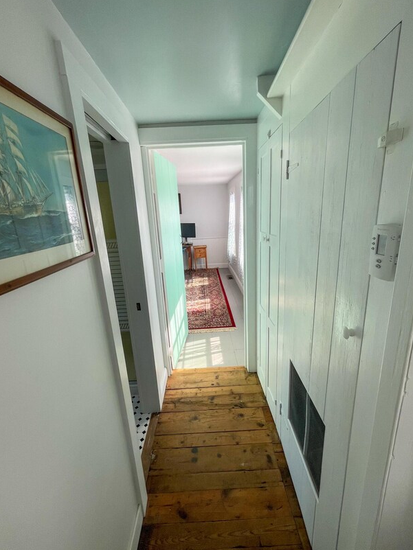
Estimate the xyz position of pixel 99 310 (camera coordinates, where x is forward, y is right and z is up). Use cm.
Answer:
(89, -44, -15)

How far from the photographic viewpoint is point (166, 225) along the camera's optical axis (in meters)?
2.25

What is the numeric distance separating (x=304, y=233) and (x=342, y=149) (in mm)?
380

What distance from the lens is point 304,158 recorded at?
98cm

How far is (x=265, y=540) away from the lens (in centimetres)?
110

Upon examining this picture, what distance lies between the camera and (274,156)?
4.52ft

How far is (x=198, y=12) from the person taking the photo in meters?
0.77

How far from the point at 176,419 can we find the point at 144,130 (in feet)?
7.83

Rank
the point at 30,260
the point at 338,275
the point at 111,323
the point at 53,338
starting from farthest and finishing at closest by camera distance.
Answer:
the point at 111,323
the point at 338,275
the point at 53,338
the point at 30,260

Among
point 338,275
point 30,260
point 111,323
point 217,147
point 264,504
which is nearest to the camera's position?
point 30,260

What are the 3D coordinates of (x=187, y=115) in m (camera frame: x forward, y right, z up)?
(1.60, -0.14, 1.20)

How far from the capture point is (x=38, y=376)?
57 centimetres

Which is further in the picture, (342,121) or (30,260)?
(342,121)

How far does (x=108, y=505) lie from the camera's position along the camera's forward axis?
2.92 ft

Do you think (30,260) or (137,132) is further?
(137,132)

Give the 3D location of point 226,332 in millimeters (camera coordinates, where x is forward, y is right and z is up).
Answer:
(3108, 288, -830)

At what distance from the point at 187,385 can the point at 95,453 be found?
1415mm

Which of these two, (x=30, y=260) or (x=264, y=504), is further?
(x=264, y=504)

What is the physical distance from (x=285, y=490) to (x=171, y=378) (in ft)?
4.21

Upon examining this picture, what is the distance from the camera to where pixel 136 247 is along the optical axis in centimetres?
158

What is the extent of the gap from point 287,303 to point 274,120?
3.78 feet

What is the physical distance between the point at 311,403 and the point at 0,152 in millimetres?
1427

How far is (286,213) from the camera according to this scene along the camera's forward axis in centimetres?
123
